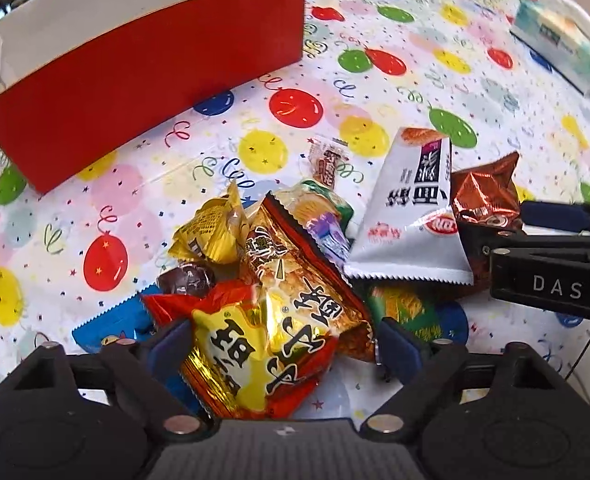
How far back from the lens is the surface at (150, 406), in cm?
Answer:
Around 6.5 centimeters.
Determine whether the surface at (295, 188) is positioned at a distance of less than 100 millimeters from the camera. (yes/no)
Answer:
no
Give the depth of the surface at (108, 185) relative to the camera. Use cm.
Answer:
It's roughly 24.3 centimeters from the lens.
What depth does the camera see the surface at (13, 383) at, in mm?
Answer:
I'd estimate 62 millimeters.
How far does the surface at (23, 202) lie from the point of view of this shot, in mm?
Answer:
233 millimeters from the camera.
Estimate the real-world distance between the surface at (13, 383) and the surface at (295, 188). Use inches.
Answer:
That's roughly 7.0 inches.
